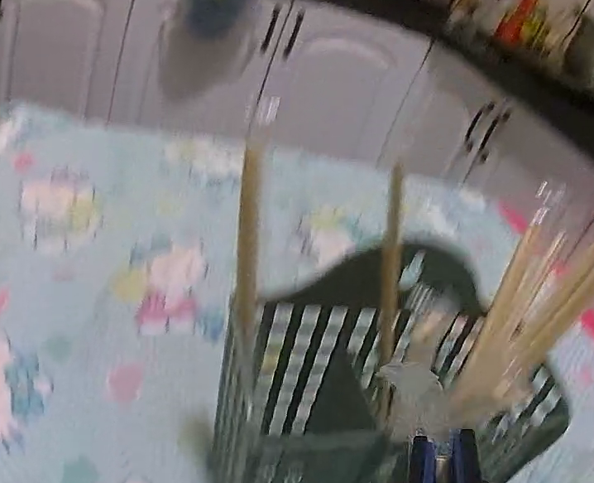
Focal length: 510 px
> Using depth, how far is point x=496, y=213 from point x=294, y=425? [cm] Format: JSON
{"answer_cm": 54.6}
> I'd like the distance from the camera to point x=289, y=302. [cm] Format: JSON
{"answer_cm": 23.8}
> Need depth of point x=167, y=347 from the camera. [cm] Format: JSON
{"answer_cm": 35.0}
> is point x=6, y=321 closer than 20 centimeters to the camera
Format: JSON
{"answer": false}
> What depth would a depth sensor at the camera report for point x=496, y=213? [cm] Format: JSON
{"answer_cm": 71.8}
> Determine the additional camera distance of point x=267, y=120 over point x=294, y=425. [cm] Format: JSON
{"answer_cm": 114.3}
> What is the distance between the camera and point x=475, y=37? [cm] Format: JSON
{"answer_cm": 139.1}
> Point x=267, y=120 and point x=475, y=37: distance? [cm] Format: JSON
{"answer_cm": 65.5}
